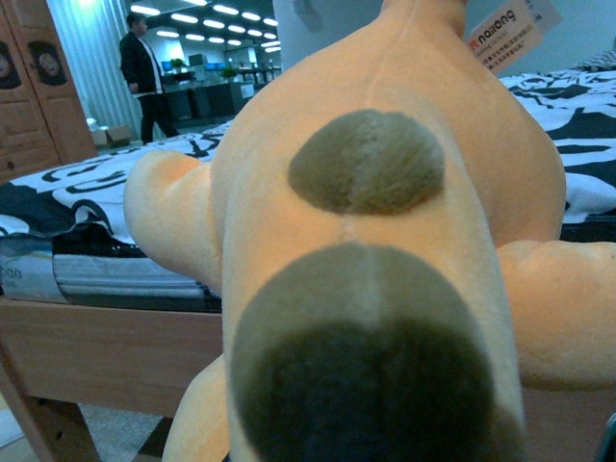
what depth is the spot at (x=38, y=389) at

Maybe 52.1 cm.

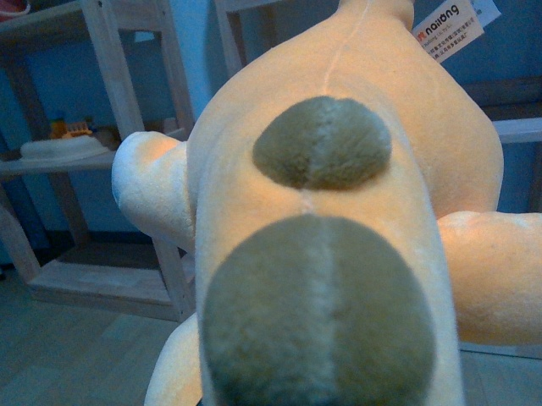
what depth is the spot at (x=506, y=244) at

Maybe 9.0 cm.

